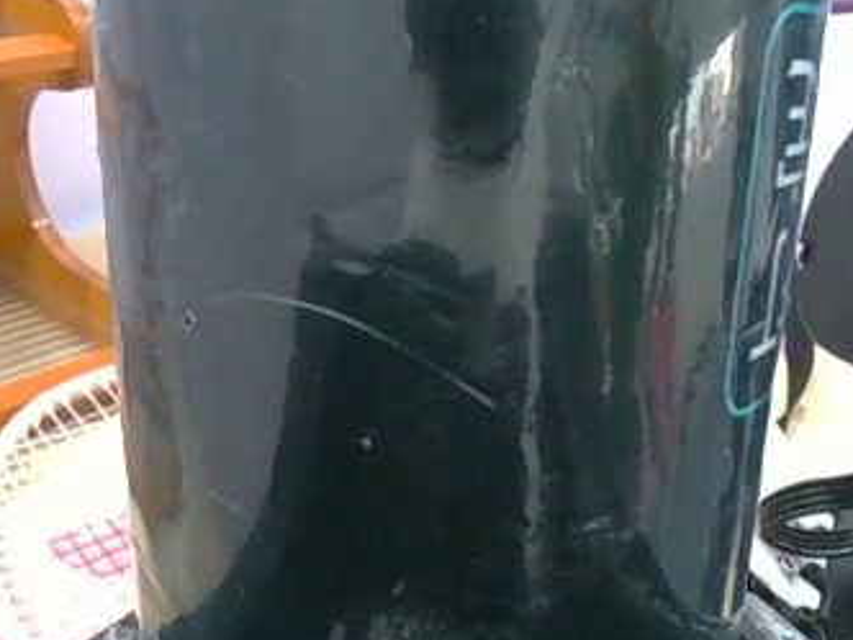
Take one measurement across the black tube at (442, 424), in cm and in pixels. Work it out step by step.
Physical size ≈ 5.6 cm
Opposite edges: (124, 424), (766, 424)
Size in pixels = 766 − 124 = 642 px
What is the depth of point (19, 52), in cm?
46.2
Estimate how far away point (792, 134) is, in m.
0.088
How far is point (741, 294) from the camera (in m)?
0.090
